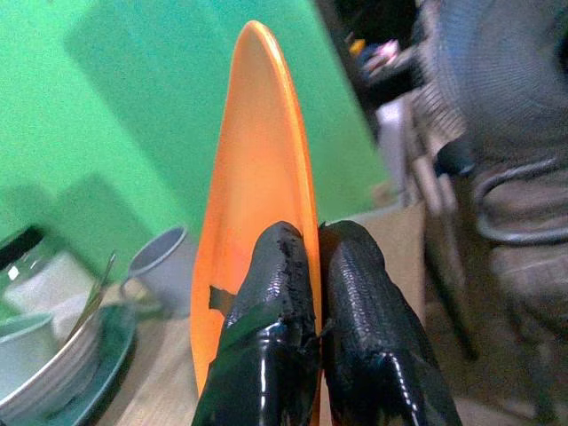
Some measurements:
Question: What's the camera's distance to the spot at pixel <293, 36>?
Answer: 31.4 centimeters.

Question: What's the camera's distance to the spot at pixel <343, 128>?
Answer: 35.0 centimeters.

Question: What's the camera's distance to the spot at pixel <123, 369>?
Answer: 38.7 centimeters.

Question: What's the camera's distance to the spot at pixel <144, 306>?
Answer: 49.2 centimeters.

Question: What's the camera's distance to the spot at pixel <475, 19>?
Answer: 51.2 centimeters.

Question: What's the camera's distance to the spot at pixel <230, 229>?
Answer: 23.7 centimeters.

